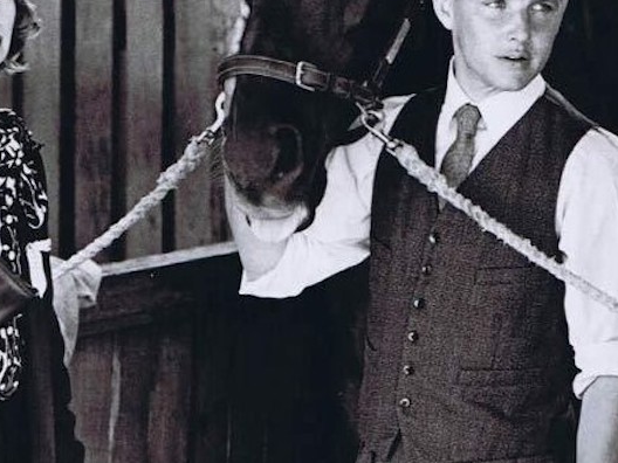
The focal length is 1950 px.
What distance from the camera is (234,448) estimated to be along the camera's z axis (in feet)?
14.9

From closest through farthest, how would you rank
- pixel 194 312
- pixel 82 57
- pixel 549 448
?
pixel 549 448
pixel 194 312
pixel 82 57

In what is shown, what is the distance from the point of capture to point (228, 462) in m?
4.51

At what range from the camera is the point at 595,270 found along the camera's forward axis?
3267 millimetres

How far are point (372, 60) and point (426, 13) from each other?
247mm

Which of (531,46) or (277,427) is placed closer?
(531,46)

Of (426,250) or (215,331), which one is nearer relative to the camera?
(426,250)

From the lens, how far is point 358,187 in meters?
3.51

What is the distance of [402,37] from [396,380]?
0.64 metres

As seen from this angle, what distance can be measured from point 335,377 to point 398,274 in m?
1.13

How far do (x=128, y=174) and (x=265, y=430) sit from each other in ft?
9.14

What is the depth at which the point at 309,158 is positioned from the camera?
3294 millimetres

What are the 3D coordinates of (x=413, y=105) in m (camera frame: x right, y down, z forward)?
(0.19, -0.23, 3.55)

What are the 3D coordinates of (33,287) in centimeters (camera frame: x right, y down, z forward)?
(-44, 9, 311)

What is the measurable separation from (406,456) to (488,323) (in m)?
0.26

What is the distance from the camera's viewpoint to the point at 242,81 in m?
3.31

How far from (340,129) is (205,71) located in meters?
3.76

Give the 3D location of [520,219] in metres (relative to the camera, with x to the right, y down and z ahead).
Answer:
(0.36, -0.02, 3.32)

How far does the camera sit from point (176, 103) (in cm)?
721

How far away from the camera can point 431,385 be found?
328 centimetres

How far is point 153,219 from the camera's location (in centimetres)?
725

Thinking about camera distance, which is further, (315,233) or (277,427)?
(277,427)

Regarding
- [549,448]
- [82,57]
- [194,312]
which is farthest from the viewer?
[82,57]
